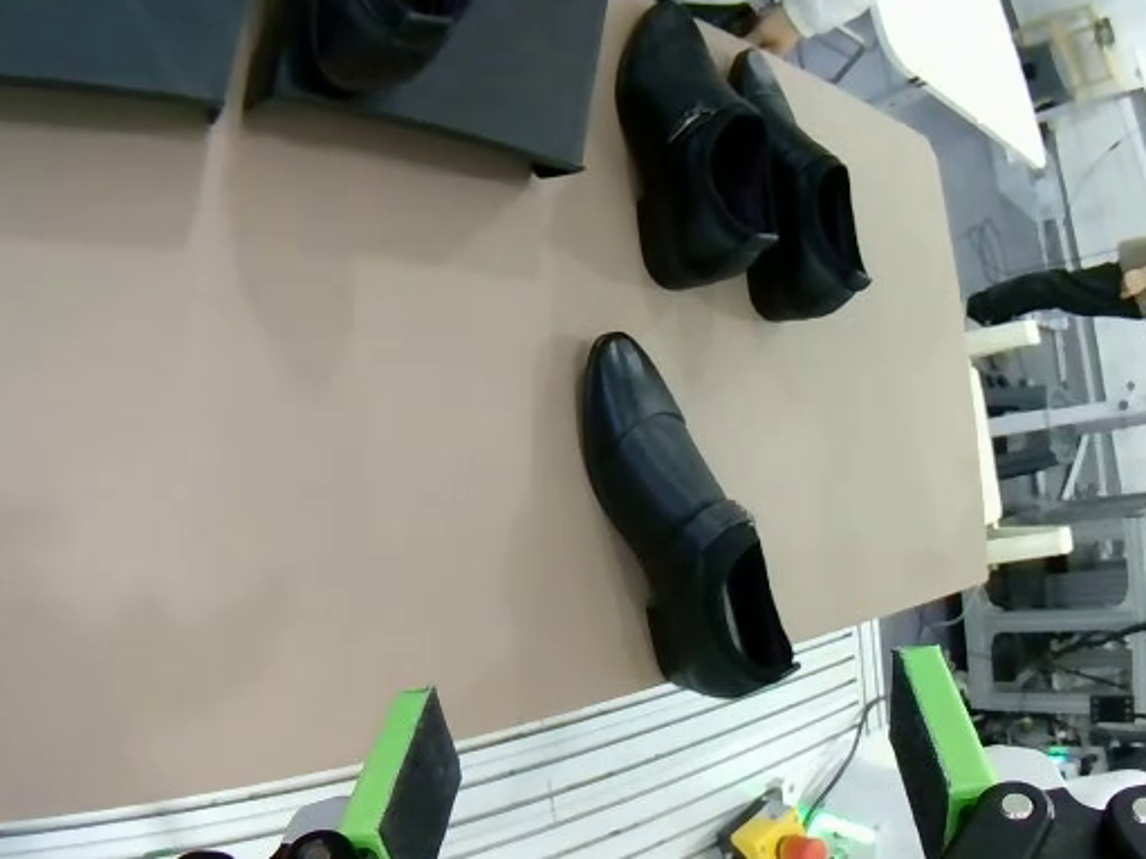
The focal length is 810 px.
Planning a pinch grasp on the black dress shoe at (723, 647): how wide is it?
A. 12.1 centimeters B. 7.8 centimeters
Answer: B
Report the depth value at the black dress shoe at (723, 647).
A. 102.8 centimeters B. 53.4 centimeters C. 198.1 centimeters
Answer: B
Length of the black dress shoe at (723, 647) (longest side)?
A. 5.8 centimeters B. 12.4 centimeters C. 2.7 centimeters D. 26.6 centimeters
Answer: D
